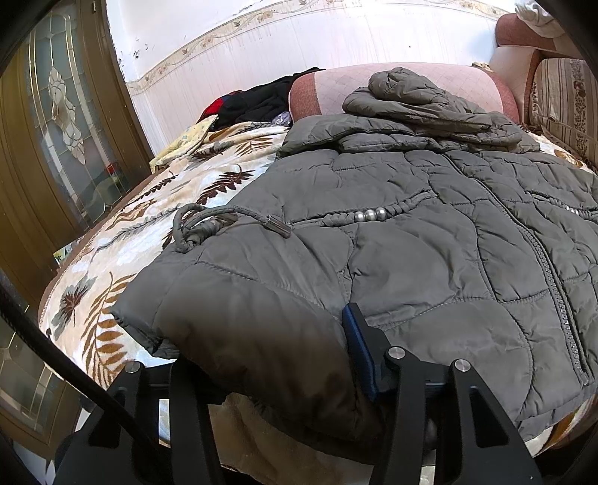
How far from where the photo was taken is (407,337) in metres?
0.093

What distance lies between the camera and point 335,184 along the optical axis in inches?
9.01

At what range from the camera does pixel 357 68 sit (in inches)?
21.90

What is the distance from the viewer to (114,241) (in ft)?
1.143

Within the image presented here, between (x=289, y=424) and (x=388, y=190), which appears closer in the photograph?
(x=289, y=424)

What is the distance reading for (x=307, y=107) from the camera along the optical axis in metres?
0.620

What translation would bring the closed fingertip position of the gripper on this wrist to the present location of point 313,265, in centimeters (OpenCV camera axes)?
(1.0, -2.5, 0.6)

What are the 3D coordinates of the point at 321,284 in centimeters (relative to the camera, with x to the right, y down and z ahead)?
(1.3, 2.0, 12.8)

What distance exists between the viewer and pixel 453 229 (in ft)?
0.432

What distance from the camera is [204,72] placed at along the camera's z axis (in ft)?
2.600

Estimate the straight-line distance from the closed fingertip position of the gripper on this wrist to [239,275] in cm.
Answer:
4.7

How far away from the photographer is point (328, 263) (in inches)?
5.53

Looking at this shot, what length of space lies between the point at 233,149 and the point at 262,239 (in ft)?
1.838

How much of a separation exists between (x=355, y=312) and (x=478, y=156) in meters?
0.308

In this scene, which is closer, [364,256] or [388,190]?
[364,256]

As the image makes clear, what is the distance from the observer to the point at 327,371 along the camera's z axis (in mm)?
81

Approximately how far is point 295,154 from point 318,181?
0.369 feet

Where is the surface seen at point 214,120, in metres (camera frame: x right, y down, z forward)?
(-0.324, -0.505, 0.760)

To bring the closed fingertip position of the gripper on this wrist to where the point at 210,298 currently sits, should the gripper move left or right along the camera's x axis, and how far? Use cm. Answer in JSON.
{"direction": "left", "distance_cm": 3.2}

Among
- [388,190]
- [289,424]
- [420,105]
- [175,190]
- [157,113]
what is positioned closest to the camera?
[289,424]

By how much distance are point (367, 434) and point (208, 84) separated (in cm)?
124.3

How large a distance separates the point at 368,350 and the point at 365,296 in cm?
4.5

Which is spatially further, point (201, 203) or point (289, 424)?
point (201, 203)

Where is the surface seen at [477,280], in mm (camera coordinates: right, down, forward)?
(100, 17, 98)

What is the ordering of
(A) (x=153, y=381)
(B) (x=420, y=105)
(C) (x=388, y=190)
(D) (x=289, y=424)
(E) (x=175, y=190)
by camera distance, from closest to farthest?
(A) (x=153, y=381)
(D) (x=289, y=424)
(C) (x=388, y=190)
(B) (x=420, y=105)
(E) (x=175, y=190)

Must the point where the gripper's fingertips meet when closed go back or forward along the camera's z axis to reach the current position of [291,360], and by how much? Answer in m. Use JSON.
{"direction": "back", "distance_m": 0.051}

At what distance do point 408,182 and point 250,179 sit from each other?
262 mm
